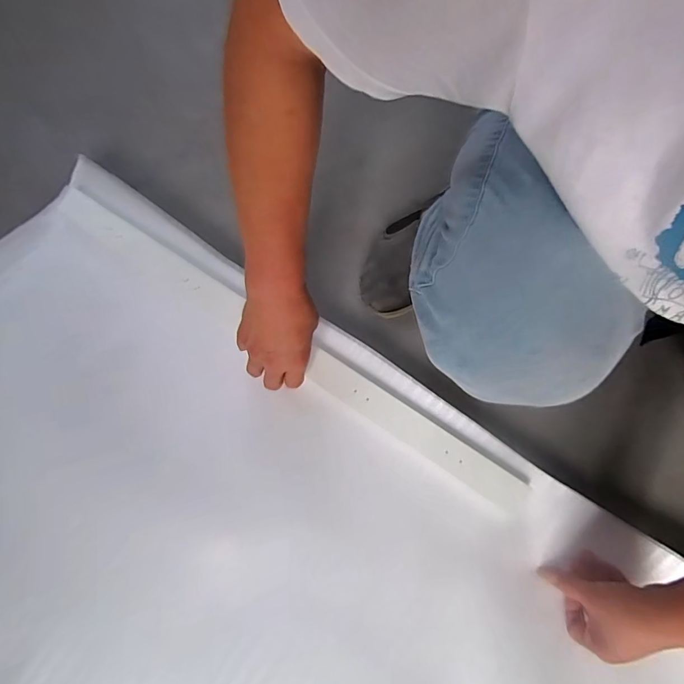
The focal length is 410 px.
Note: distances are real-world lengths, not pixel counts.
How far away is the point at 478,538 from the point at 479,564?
0.03 meters

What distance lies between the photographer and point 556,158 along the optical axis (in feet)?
0.67

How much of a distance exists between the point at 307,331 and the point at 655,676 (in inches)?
21.61

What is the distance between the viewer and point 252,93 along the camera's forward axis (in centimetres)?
27.6

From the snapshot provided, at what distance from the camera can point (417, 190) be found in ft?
2.04

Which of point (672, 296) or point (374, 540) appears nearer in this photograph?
point (672, 296)

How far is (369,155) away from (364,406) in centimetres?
38.0

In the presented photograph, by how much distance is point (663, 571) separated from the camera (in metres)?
0.45

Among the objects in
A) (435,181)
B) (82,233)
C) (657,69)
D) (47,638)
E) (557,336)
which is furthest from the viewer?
(435,181)

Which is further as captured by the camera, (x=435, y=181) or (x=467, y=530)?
(x=435, y=181)

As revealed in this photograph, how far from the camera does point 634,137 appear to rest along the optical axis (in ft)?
0.55

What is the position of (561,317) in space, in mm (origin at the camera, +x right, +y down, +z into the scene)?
(111, -12, 206)

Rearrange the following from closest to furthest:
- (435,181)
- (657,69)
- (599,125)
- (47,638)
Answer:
(657,69), (599,125), (47,638), (435,181)

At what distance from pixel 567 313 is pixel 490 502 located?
1.153 ft

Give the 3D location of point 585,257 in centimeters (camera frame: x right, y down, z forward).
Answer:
(12.6, -4.4, 21.1)

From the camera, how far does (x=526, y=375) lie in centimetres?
22.6

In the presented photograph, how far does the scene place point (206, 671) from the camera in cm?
43.3

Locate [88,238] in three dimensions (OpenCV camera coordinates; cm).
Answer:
(-34.3, -14.1, 55.2)

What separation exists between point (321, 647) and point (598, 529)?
343 millimetres

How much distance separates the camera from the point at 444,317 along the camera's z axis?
24.7 centimetres

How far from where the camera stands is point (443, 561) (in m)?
0.48

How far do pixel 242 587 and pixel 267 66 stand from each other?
1.625 ft
